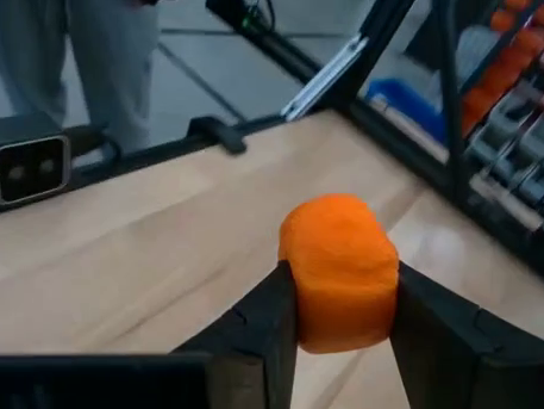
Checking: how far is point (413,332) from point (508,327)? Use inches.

roughly 0.8 inches

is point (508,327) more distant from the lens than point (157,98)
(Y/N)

N

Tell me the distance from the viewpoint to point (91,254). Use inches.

roughly 10.2 inches

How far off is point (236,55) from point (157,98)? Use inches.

roughly 38.1 inches

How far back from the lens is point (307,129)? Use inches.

roughly 19.9 inches

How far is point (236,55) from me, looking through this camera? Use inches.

roughly 106.9 inches

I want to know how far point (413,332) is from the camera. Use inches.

roughly 3.1 inches

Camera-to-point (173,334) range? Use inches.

roughly 9.5 inches

